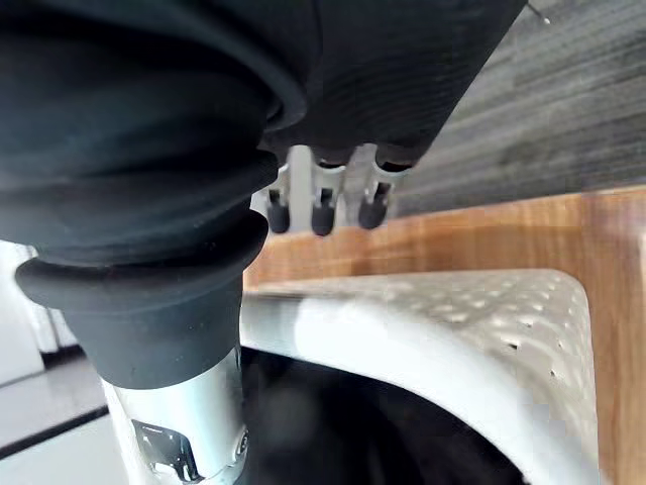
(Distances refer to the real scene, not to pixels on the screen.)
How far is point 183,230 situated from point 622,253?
229 millimetres

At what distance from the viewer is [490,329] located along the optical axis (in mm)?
86

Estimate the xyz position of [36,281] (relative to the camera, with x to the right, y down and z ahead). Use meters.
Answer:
(-0.048, 0.005, 0.053)

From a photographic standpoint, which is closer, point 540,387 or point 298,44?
point 298,44

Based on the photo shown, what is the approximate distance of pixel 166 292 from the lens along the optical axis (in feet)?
0.184

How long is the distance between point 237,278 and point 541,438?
0.078m

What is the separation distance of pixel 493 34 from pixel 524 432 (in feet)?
0.280

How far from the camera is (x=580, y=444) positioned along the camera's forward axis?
0.226 ft

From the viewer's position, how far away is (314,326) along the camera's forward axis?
0.094 meters

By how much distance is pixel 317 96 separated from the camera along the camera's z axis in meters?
0.077

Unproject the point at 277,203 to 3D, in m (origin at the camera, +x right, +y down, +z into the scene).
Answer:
(-0.021, -0.028, 0.166)

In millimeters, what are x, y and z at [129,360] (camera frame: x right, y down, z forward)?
(-39, 22, 64)

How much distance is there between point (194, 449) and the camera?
7.5 centimetres

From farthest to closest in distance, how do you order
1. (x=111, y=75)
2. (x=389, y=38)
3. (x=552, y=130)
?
(x=552, y=130)
(x=389, y=38)
(x=111, y=75)

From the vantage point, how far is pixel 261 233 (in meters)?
0.076

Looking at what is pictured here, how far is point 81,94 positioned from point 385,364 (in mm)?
80

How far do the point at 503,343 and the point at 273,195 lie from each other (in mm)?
122

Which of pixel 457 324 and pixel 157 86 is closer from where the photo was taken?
pixel 157 86

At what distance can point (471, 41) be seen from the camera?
0.062 metres

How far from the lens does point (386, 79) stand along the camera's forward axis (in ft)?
0.234

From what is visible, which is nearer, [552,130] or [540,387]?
[540,387]

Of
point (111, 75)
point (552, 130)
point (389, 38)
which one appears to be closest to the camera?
point (111, 75)
